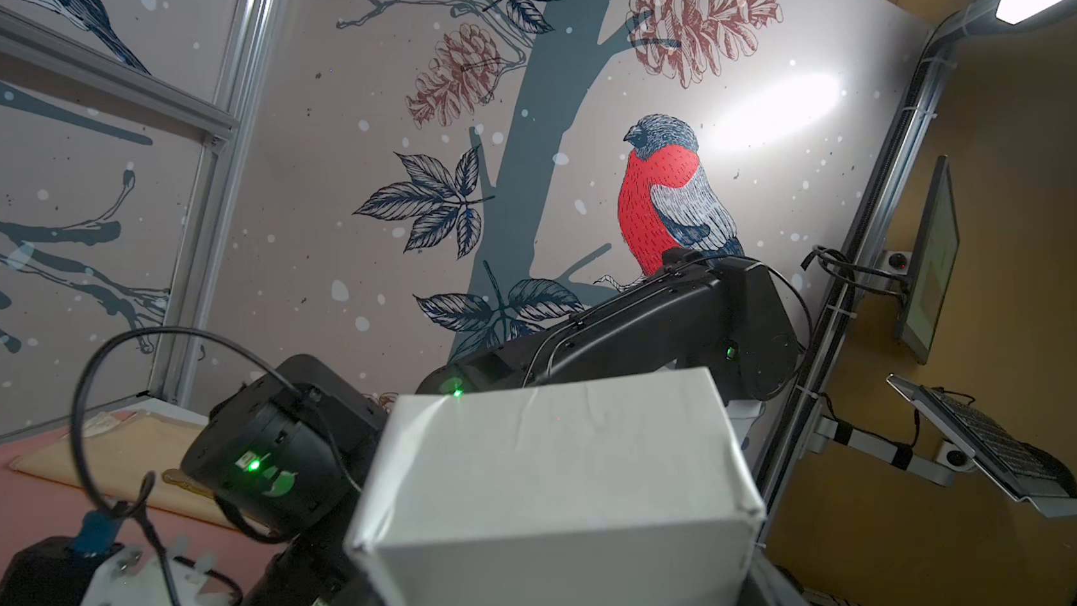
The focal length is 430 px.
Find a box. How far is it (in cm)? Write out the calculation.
Location: (554, 528)
Edges: (353, 560), (763, 520)
Apparent size = sqrt((763 - 353)^2 + (560 - 520)^2) = 412 px
Actual size ≈ 7.0 cm
Depth = focal length * actual size / apparent size = 430 * 7.0 / 412 = 7.3 cm
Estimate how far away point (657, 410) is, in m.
0.090
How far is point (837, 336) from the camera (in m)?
0.717
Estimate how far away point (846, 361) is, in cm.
76.8
